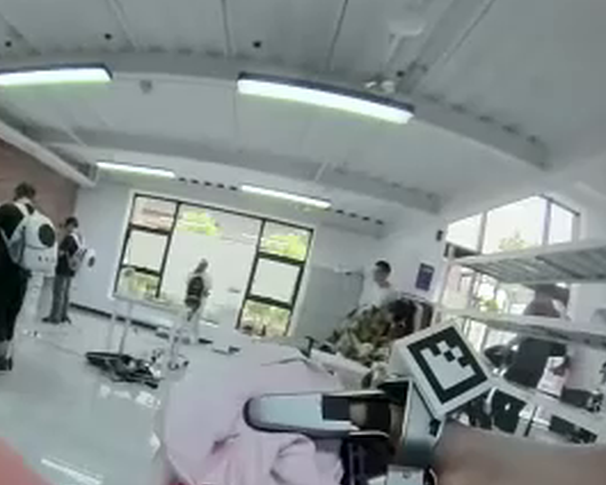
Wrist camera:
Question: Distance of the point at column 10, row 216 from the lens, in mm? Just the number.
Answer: 2040

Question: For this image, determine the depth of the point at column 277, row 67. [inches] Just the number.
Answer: 120.6

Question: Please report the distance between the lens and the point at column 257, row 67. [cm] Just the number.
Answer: 302.8

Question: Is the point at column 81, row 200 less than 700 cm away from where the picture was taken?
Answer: yes

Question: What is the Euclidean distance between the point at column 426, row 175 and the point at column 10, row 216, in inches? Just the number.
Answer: 184.1

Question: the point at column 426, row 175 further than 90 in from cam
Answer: yes

